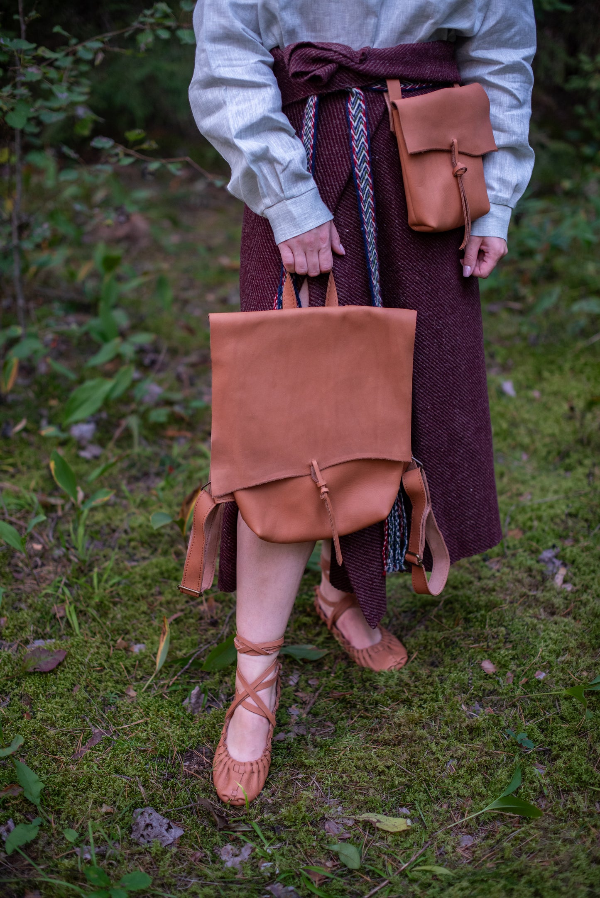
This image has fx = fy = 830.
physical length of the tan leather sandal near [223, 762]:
25.8cm
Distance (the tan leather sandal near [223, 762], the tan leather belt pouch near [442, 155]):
97.8cm
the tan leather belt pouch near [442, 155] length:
22.5cm
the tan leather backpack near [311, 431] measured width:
27.6cm
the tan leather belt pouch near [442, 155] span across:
13.7cm
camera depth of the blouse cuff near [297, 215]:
115.3cm
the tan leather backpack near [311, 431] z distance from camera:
117.7cm
